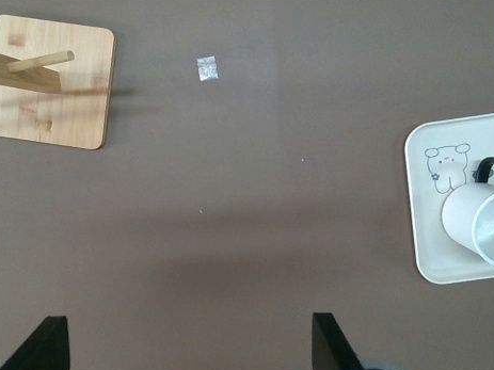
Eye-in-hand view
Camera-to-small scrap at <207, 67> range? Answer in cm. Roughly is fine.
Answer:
55
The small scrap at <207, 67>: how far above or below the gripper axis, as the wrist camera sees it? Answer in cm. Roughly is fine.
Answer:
up by 16
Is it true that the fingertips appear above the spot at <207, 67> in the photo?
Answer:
no
